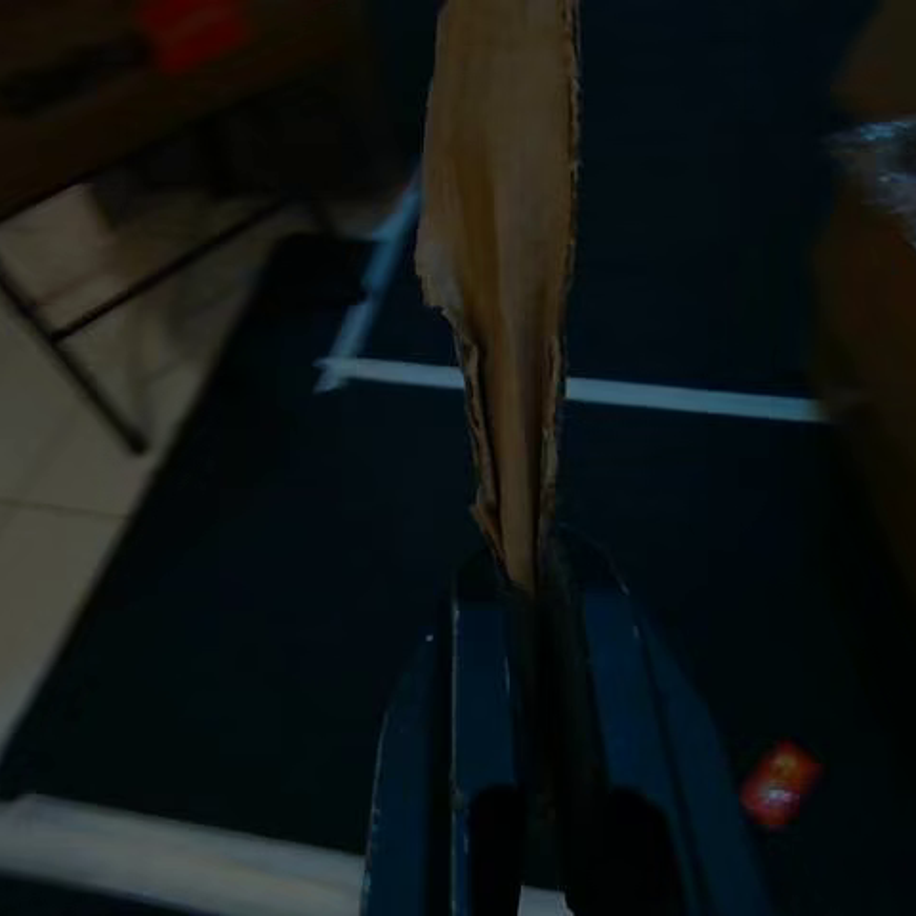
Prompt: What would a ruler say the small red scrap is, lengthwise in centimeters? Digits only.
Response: 7.8

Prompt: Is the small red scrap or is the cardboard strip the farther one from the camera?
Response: small red scrap

